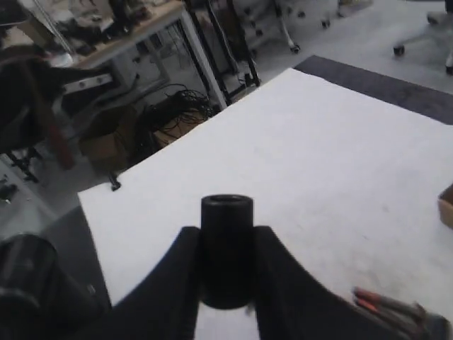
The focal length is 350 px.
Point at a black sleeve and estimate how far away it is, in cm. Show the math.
Pixel: (226, 234)
Edge pixels: (226, 194), (226, 309)
Span in the image = 309 - 194 = 115 px
Real span ≈ 3.5 cm
Distance from the camera = focal length × real span / span in the image = 350 × 3.5 / 115 = 10.7 cm
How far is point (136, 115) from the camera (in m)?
2.33
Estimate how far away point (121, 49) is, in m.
1.68
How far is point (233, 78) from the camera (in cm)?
254.6
